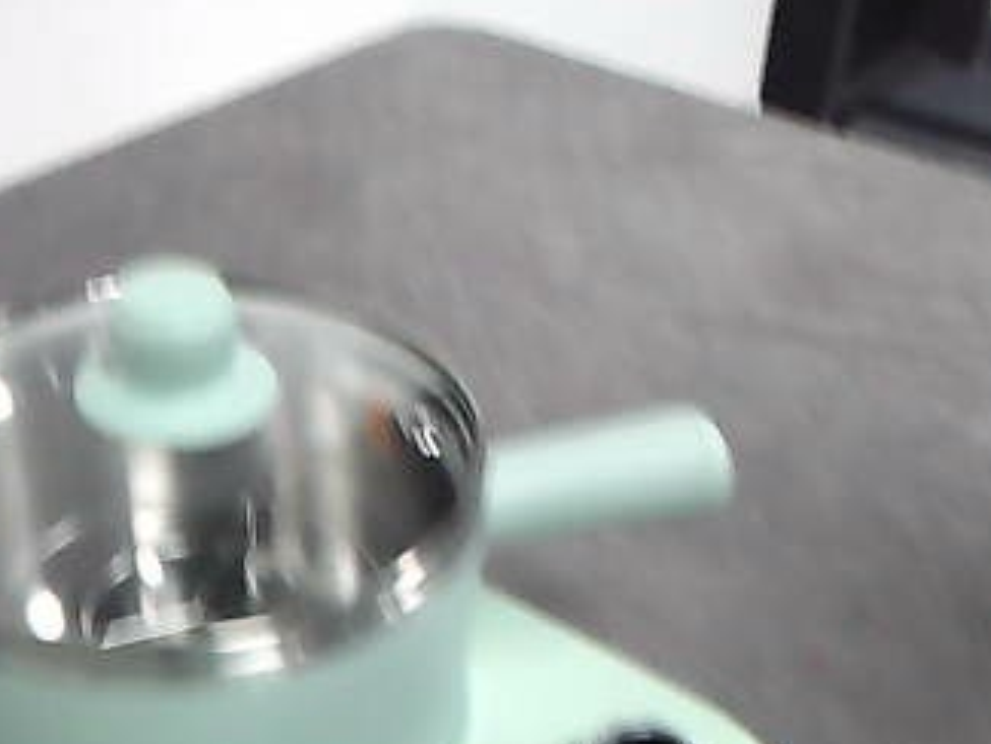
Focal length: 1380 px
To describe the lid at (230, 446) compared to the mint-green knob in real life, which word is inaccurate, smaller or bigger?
Smaller.

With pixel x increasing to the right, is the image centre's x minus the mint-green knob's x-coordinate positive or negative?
Positive.

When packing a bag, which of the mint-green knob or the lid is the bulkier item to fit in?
The lid.

